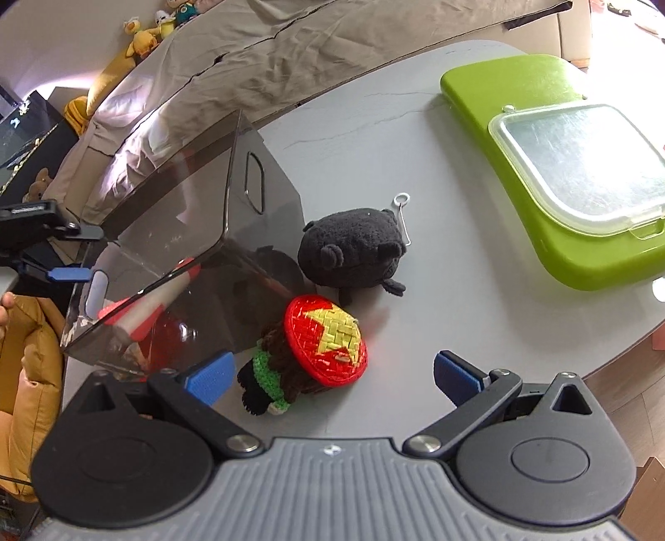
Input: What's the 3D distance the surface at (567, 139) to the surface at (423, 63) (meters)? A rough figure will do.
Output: 0.34 meters
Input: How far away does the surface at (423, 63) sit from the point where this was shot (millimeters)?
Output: 443 millimeters
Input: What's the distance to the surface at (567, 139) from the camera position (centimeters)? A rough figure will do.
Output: 22 centimeters
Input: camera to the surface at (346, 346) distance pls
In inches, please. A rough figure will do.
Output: 8 inches
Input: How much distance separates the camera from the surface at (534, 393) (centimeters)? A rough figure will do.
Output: 8 centimeters
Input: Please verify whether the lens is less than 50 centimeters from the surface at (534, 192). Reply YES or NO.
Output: YES
